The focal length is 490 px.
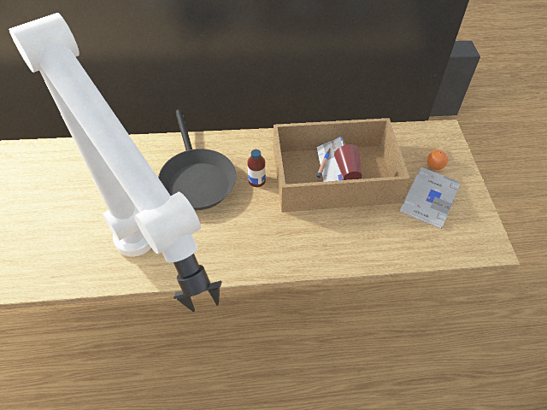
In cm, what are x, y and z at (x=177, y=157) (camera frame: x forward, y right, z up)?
(158.0, -30.7, 15.2)

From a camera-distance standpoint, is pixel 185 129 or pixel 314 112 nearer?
pixel 185 129

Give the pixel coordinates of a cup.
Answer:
[349, 161]

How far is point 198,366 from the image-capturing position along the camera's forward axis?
2072 mm

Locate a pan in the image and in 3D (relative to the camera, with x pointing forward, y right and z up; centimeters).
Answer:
(197, 173), at (158.4, -24.3, 10.1)

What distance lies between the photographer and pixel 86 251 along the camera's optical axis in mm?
1413

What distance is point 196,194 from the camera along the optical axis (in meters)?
1.533

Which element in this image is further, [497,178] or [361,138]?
[497,178]

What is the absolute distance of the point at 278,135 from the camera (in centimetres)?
152.7

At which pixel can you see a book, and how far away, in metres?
(430, 197), 1.512 metres

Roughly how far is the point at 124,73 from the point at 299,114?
0.680m

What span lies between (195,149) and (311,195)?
1.386 ft

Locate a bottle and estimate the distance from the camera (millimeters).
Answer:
(256, 169), 1487 millimeters

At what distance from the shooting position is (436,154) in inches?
61.56

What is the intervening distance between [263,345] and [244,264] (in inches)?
33.89

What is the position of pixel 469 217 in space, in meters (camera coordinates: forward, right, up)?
(1.484, 0.609, -0.038)

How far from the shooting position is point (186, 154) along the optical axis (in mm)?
1590

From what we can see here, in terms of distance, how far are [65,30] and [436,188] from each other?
112.1 cm

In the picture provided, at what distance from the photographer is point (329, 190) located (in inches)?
56.30

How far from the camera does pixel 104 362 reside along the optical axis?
6.837 ft

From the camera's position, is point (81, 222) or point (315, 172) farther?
point (315, 172)
